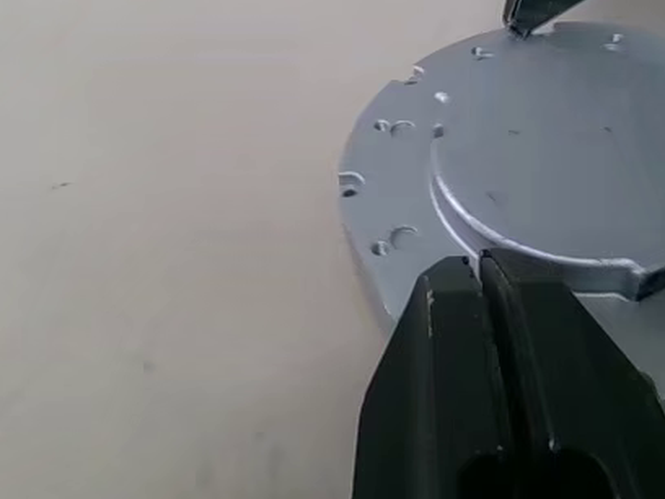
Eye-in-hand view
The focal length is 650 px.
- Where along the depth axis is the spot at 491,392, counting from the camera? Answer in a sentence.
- It's roughly 0.065 m from the lens.
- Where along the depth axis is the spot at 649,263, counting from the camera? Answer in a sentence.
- It's roughly 0.099 m from the lens.
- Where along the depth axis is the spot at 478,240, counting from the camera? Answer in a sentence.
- It's roughly 0.112 m from the lens.
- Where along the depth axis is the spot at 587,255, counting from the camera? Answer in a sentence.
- It's roughly 0.102 m from the lens.
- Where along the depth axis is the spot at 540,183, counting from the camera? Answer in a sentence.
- It's roughly 0.113 m from the lens.
